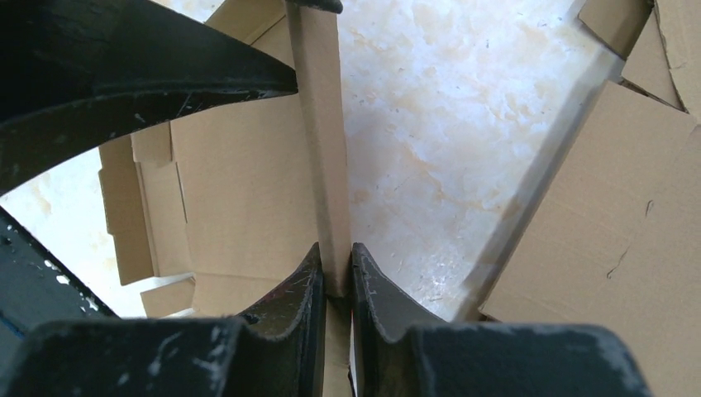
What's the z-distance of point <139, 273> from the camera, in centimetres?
27.0 centimetres
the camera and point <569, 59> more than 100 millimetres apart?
Yes
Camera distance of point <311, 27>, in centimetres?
12.3 centimetres
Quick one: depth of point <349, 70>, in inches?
11.0 inches
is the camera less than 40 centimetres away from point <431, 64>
Yes
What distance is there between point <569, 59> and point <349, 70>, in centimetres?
16.7 centimetres
